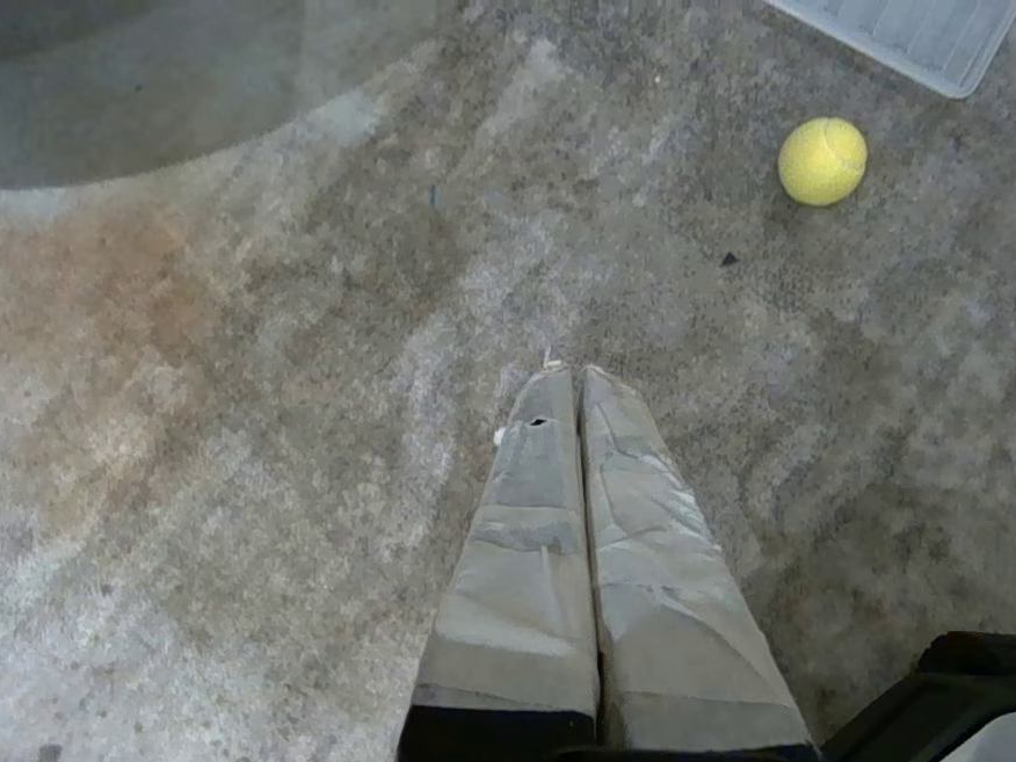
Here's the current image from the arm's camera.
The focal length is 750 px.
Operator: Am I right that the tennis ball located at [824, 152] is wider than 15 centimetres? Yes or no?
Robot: No
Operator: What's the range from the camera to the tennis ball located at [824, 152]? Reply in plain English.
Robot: The tennis ball located at [824, 152] appears at a camera distance of 57.4 centimetres.
